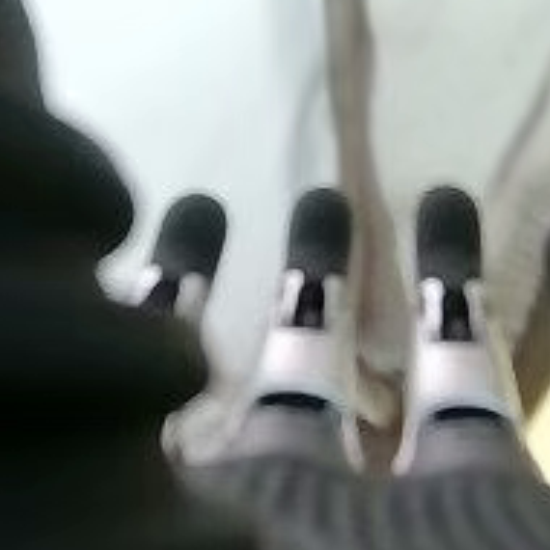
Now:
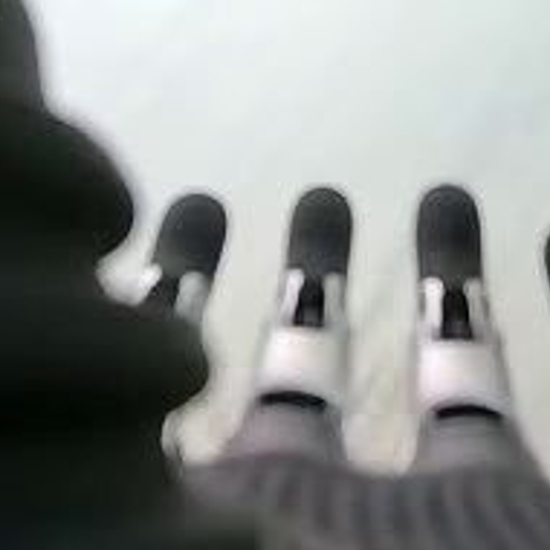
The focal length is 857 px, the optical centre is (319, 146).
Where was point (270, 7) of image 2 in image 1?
[111, 46]
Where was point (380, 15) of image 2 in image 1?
[173, 52]
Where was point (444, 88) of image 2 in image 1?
[207, 100]
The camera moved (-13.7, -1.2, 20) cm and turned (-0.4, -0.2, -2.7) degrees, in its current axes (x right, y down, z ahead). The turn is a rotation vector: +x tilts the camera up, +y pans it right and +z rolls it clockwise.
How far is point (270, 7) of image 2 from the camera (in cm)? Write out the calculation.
Match in image 1: (111, 46)
Lens distortion: small
With the camera's turn undone = (111, 46) rotated by (0.4, 0.2, 2.7) degrees = (119, 30)
Disparity in x = 119 − 270 = -151 px
Pixels from centre = 119 − 319 = -200 px
Depth = (focal length × move right − pixels from centre × move ahead) / disparity = (857 × (-13.7) − (-200) × 20) / (-151) = (-11740.9 − (-4000)) / (-151) = -7740.9 / (-151) = 51.3 cm
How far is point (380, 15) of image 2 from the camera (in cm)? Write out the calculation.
Match in image 1: (173, 52)
Lens distortion: small
With the camera's turn undone = (173, 52) rotated by (0.4, 0.2, 2.7) degrees = (181, 39)
Disparity in x = 181 − 380 = -199 px
Pixels from centre = 181 − 319 = -138 px
Depth = (focal length × move right − pixels from centre × move ahead) / disparity = (857 × (-13.7) − (-138) × 20) / (-199) = (-11740.9 − (-2760)) / (-199) = -8980.9 / (-199) = 45.1 cm
